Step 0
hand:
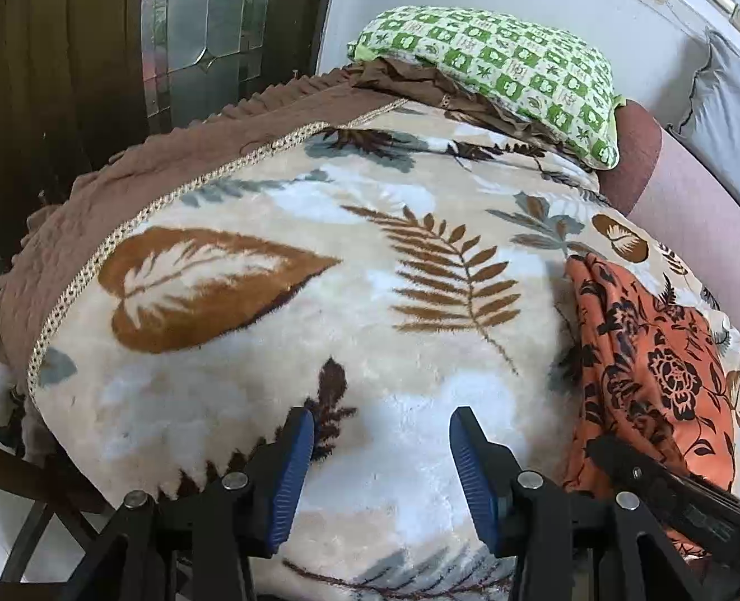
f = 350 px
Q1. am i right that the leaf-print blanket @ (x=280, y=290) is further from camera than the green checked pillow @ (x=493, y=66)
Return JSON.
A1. {"answer": false}

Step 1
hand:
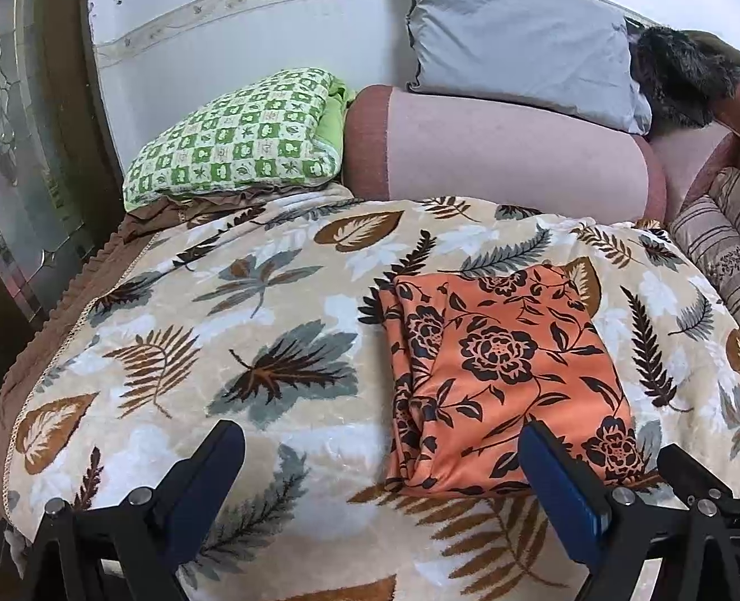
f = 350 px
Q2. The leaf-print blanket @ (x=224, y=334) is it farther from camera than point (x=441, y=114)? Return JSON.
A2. {"answer": false}

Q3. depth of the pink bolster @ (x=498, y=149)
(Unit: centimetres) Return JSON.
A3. {"answer_cm": 63.2}

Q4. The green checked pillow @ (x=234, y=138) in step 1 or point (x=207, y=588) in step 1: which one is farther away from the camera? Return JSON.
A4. {"answer": "green checked pillow @ (x=234, y=138) in step 1"}

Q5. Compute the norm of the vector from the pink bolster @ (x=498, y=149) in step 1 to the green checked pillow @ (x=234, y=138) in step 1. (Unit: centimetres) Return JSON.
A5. {"answer_cm": 53.2}

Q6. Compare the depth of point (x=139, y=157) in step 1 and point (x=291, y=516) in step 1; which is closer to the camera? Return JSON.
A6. {"answer": "point (x=291, y=516) in step 1"}

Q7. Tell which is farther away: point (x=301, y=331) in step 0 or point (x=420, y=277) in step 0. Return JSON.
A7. {"answer": "point (x=420, y=277) in step 0"}

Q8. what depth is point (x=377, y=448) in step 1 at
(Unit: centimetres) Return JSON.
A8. {"answer_cm": 28.7}

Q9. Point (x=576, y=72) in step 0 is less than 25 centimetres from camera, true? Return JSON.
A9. {"answer": false}

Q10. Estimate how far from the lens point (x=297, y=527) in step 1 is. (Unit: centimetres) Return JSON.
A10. {"answer_cm": 23.1}

